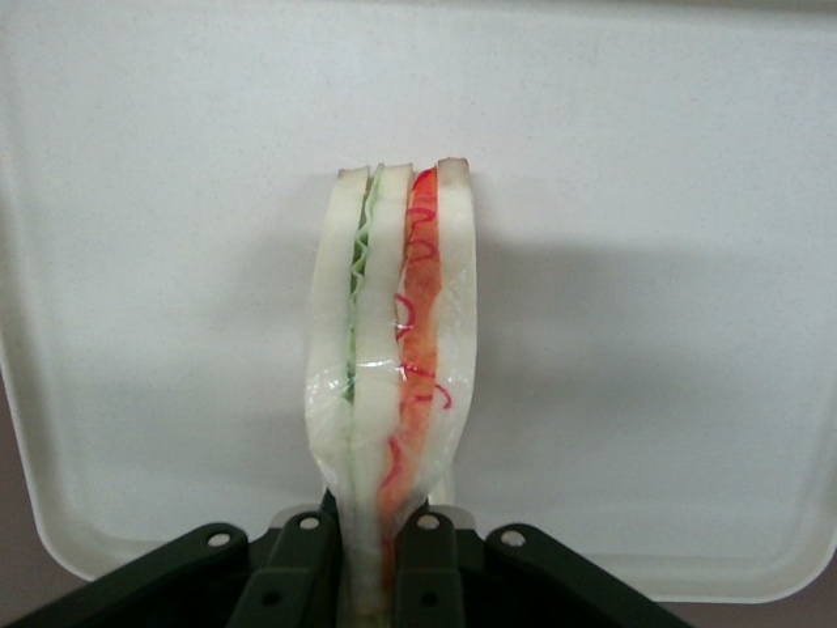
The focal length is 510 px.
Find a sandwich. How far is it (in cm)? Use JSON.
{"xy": [394, 353], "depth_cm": 13.4}
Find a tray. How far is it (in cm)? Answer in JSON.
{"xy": [655, 263], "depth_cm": 20.8}
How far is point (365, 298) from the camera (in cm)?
14.2
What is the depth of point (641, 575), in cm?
25.8
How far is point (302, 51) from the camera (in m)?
0.182
